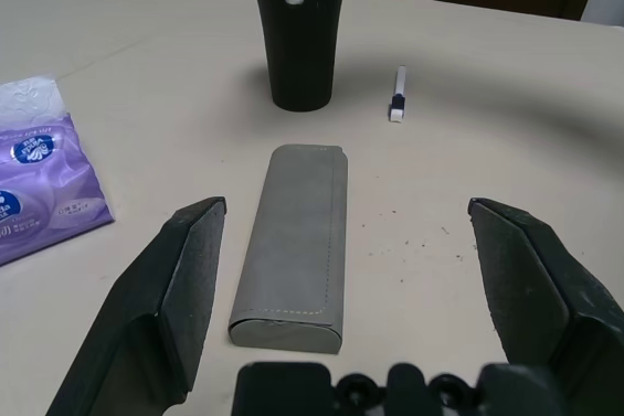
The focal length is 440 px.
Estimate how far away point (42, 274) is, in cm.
26.9
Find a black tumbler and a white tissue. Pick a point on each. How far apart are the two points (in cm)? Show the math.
Black tumbler: pixel (298, 31), depth ~ 36.4 cm
White tissue: pixel (31, 102), depth ~ 27.8 cm
Offset across the image ~ 18.5 cm
Depth offset = 36.4 - 27.8 = 8.6 cm
Straight-line distance = sqrt(offset across the image**2 + depth offset**2) = sqrt(18.5**2 + 8.6**2) = 20.4 cm
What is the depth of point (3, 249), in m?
0.265
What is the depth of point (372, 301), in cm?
25.4
